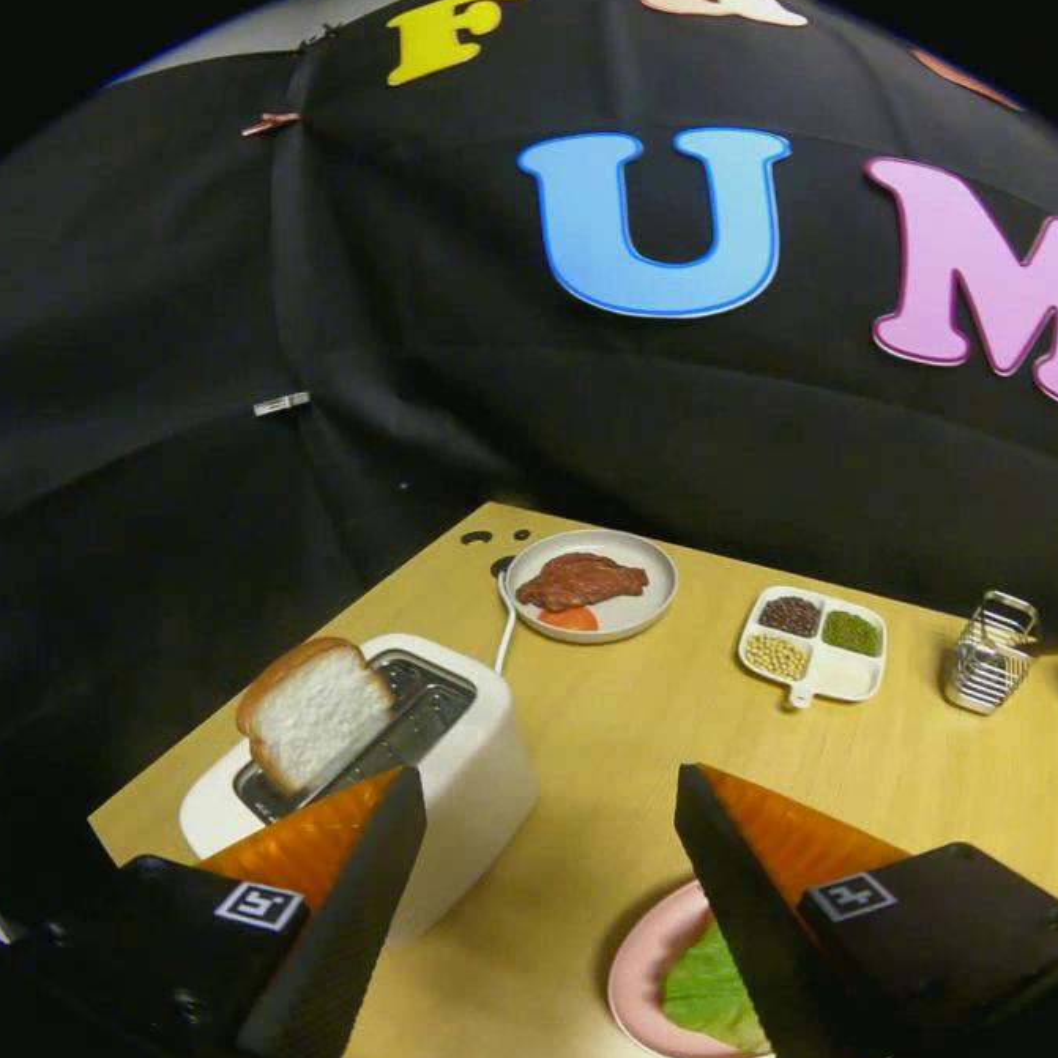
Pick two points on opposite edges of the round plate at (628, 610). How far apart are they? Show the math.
Real size ≈ 21.6 cm
Edges: (499, 586), (678, 586)
Size in the image = 678 − 499 = 179 px
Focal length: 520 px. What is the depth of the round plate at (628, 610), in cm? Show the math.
Depth = focal length × real size ÷ size in the image = 520 × 21.6 ÷ 179 = 62.7 cm
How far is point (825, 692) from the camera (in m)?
0.443
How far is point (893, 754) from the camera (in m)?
0.381
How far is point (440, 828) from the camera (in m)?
0.251
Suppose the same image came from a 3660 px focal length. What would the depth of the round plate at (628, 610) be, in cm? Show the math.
Depth = focal length × real size ÷ size in the image = 3660 × 21.6 ÷ 179 = 441.7 cm
